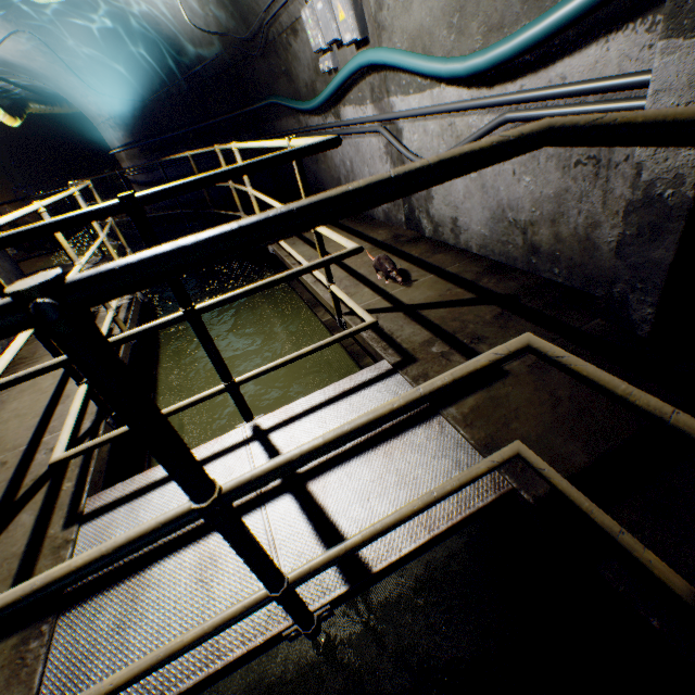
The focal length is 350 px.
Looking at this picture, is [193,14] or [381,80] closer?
[381,80]

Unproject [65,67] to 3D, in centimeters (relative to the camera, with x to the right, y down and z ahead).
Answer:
(-589, -584, 726)

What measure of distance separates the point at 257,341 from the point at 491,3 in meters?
3.91

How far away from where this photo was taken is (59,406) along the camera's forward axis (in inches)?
102

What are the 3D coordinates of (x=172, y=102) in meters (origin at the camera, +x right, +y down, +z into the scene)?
(-3.72, -5.19, 7.36)

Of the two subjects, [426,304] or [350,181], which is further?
[350,181]

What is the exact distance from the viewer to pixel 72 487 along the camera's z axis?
6.23 feet

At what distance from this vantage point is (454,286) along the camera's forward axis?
2752 mm

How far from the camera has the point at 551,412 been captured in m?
1.61

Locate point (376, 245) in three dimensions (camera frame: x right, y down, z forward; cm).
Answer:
(32, -113, 386)

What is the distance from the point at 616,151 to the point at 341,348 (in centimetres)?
270

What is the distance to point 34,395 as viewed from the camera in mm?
2820

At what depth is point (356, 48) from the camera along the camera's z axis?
3.44 metres

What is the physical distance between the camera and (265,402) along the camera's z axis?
12.0 feet

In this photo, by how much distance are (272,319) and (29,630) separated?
411cm

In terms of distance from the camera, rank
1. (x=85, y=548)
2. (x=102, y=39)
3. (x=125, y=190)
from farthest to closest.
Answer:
(x=125, y=190)
(x=102, y=39)
(x=85, y=548)

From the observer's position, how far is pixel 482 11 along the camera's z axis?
2125 millimetres

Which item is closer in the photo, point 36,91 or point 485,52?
point 485,52

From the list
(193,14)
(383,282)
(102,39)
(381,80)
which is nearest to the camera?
(383,282)

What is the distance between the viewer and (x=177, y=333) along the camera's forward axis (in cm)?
545

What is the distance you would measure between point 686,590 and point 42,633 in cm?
207

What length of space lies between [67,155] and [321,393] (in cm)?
2122

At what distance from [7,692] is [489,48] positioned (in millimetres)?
3660
